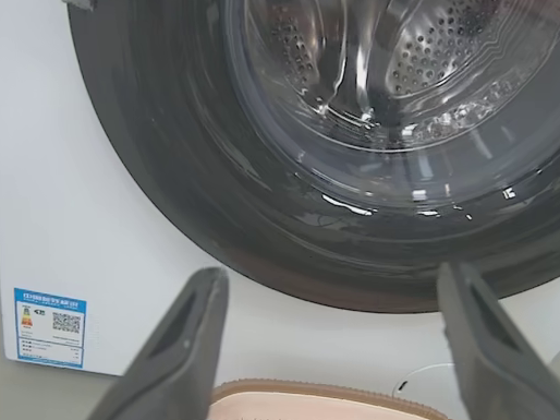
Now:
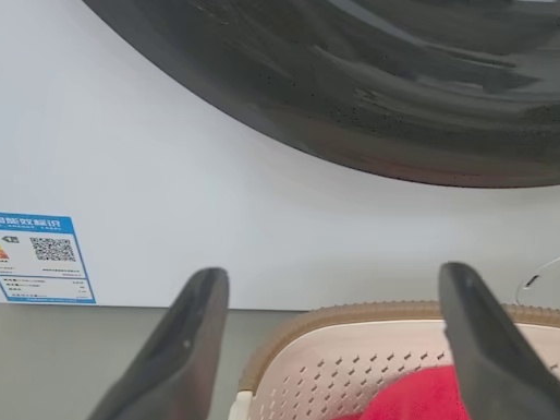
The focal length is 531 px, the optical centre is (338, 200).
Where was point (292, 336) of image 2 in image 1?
[222, 395]
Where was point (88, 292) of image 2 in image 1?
[79, 358]
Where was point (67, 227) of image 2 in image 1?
[81, 308]
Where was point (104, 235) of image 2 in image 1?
[106, 318]
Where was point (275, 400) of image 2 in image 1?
out of view
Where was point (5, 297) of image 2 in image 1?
[17, 355]
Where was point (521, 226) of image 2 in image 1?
[392, 342]
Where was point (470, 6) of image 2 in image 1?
[347, 204]
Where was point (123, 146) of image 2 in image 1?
[137, 258]
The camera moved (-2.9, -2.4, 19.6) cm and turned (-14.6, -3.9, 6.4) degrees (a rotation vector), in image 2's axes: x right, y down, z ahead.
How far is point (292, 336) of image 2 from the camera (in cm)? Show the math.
In image 1: (222, 395)
Lens distortion: small
Corrected for the turn = (222, 395) rotated by (14.6, 3.9, -6.4) degrees = (279, 259)
Disparity in y = 259 - 336 = -77 px
Pixels from centre = 259 - 200 = 59 px
Depth = (focal length * move down - pixels from centre * move ahead) / disparity = (531 * (-2.4) - 59 * 19.6) / (-77) = (-1274.4 - 1156.4) / (-77) = -2430.8 / (-77) = 31.6 cm
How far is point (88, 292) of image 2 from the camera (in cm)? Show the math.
In image 1: (79, 358)
Lens distortion: small
Corrected for the turn = (79, 358) rotated by (14.6, 3.9, -6.4) degrees = (143, 240)
Disparity in x = 143 - 88 = 55 px
Pixels from centre = 143 - 338 = -195 px
Depth = (focal length * move right - pixels from centre * move ahead) / disparity = (531 * (-2.9) - (-195) * 19.6) / 55 = (-1539.9 - (-3822)) / 55 = 2282.1 / 55 = 41.5 cm
